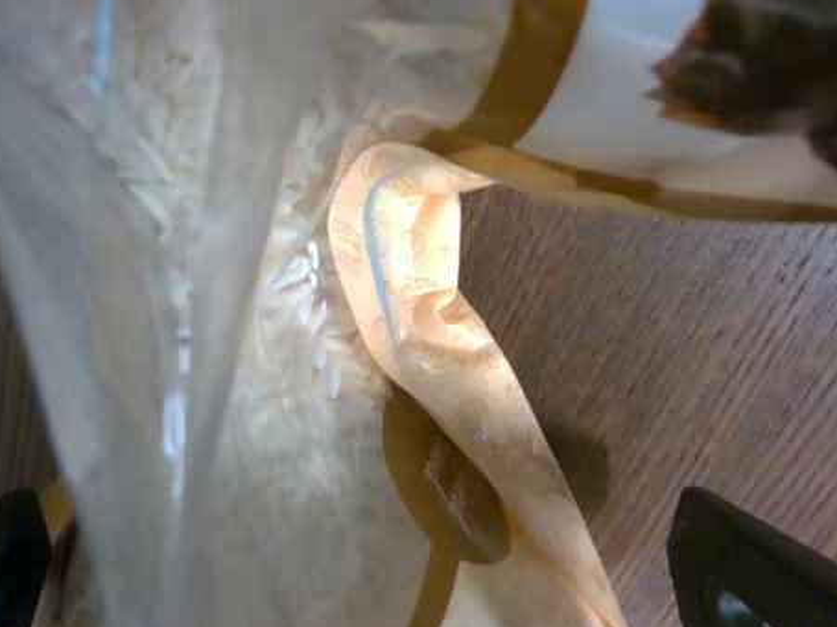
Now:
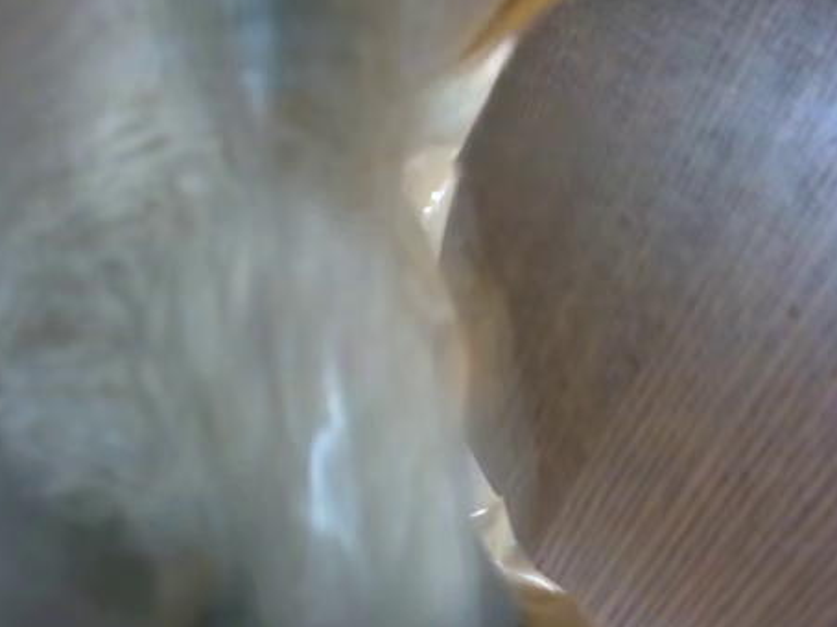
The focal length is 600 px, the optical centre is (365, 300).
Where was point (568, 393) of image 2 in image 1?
[715, 438]
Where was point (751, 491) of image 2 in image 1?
out of view
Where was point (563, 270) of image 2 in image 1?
[718, 321]
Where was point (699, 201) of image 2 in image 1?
out of view
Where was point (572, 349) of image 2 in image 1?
[722, 396]
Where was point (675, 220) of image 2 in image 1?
[836, 278]
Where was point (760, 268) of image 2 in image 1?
out of view
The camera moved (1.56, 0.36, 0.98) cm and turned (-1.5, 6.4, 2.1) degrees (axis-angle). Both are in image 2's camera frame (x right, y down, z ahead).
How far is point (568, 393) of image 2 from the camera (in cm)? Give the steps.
Same point in image 1: (715, 438)
Lens distortion: small
Without the rotation = (715, 438) rotated by (1.5, -6.4, -2.1) degrees = (633, 403)
Parallax in x = 633 - 568 = 65 px
Pixels from centre = 633 - 365 = 268 px
Depth = (focal length * move right - pixels from centre * move ahead) / parallax = (600 * 1.56 - 268 * 0.98) / 65 = (936 - 262.64) / 65 = 673.36 / 65 = 10.4 cm
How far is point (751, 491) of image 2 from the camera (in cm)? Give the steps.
Same point in image 1: out of view, so can't triangulate
Estimated depth: about 10.8 cm
